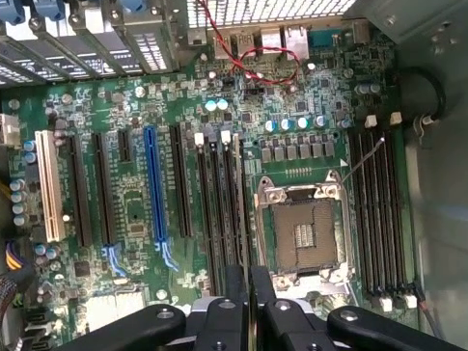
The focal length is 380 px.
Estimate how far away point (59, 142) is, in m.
0.296
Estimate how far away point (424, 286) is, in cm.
31.1
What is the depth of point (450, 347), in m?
0.086
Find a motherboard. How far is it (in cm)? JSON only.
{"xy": [153, 181], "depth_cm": 30.1}
